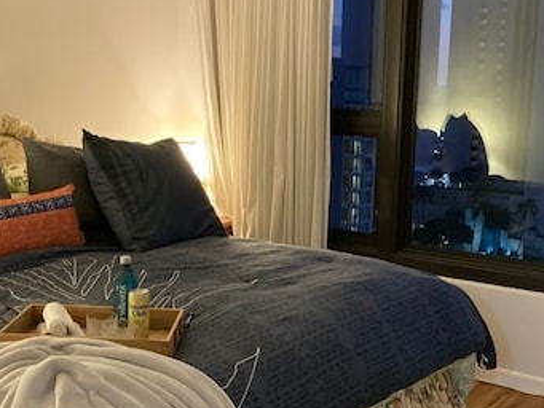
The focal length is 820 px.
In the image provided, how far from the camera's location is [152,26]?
421 cm

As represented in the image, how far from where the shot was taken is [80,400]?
164 centimetres

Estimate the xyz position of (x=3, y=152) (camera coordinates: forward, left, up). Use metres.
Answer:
(3.44, 1.10, 0.21)

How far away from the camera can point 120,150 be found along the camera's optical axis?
10.7 feet

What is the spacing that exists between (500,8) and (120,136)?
1881mm

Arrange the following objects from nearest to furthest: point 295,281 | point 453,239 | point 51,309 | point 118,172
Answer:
point 51,309, point 295,281, point 118,172, point 453,239

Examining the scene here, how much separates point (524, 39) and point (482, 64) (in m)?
0.21

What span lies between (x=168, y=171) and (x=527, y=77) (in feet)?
5.16

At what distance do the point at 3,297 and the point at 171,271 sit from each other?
55 cm

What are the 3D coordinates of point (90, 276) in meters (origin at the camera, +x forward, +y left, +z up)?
(2.67, 0.59, -0.24)

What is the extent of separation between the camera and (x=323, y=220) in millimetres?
3843

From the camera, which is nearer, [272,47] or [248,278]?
[248,278]

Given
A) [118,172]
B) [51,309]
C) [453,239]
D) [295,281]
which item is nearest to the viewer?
[51,309]

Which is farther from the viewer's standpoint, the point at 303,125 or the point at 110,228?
the point at 303,125

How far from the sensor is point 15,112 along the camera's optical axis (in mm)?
3609

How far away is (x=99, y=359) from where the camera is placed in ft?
5.88

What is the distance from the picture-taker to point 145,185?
3.24 m

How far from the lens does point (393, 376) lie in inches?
94.9

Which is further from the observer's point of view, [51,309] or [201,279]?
[201,279]

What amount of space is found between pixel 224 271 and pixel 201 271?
0.07 m

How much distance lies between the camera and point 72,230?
3.07 metres

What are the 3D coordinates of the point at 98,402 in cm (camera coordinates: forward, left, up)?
(165, 35, -40)

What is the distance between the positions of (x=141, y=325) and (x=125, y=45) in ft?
7.64
